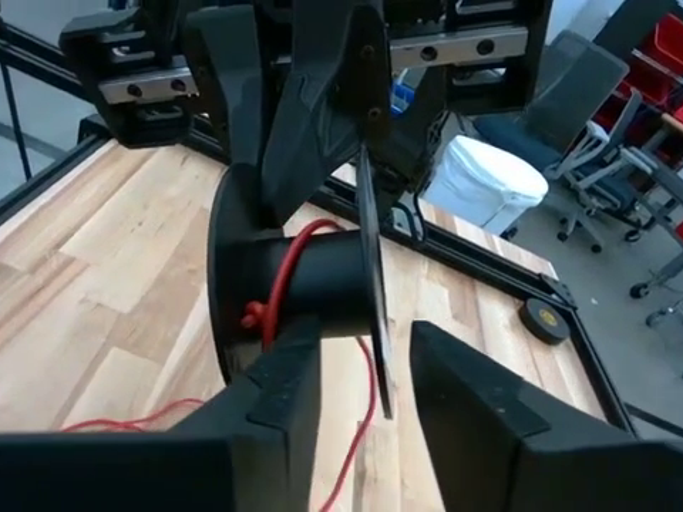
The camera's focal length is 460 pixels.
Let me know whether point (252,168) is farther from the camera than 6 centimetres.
Yes
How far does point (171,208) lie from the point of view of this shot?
52.0 centimetres
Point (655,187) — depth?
361.7 centimetres
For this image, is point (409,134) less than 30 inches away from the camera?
Yes
